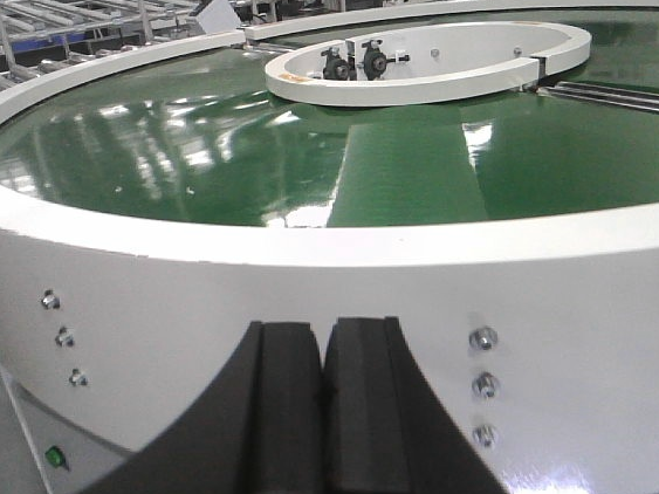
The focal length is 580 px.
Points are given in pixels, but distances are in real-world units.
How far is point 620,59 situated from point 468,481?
114.9 centimetres

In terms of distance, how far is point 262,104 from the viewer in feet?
3.307

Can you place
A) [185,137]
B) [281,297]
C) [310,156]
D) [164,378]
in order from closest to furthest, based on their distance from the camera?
[281,297] → [164,378] → [310,156] → [185,137]

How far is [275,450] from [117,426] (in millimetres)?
532

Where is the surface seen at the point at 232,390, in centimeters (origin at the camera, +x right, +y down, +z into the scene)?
(-1.7, 2.5, 10.1)

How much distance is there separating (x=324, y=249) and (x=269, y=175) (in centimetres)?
30.0

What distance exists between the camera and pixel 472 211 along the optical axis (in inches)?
21.54

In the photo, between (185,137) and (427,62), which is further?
(427,62)

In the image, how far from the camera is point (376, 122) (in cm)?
83.9

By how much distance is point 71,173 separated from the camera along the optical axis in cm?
76.6

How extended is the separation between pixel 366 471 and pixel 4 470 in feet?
5.089

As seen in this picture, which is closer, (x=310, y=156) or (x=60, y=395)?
(x=60, y=395)

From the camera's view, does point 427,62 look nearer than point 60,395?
No

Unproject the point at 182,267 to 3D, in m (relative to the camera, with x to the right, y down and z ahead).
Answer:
(-0.110, 0.015, 0.432)

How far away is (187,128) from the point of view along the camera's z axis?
0.920m

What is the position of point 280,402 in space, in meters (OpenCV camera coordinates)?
(-0.008, 0.026, 0.101)

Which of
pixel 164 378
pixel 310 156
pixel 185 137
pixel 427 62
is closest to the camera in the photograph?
pixel 164 378

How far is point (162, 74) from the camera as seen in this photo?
1394mm

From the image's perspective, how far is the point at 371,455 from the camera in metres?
0.087

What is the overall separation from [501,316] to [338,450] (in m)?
0.331

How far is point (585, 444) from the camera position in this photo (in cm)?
44.3

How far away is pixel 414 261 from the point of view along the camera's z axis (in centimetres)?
38.9

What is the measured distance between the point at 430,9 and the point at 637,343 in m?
1.642
